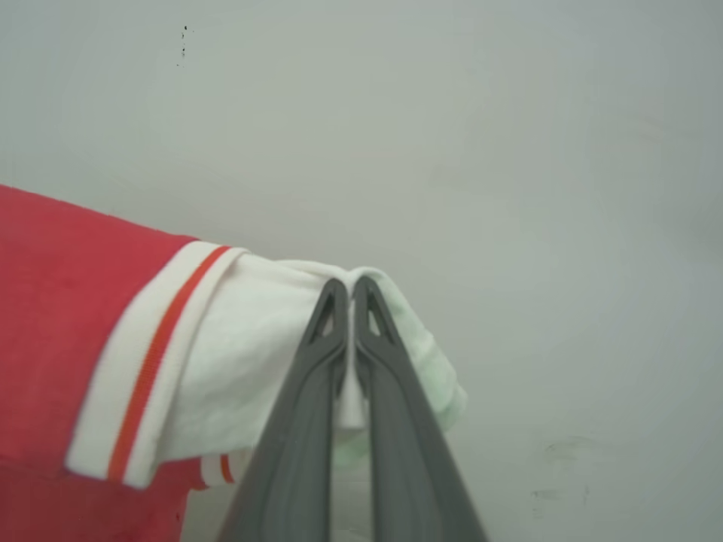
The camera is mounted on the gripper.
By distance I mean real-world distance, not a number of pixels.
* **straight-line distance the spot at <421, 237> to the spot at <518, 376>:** 0.235 m.
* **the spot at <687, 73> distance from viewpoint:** 0.363 m.
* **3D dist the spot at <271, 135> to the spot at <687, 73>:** 0.451 m.
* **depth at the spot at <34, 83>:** 0.472 m.
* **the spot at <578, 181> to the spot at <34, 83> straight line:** 0.719 m.
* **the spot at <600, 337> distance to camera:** 0.470 m.
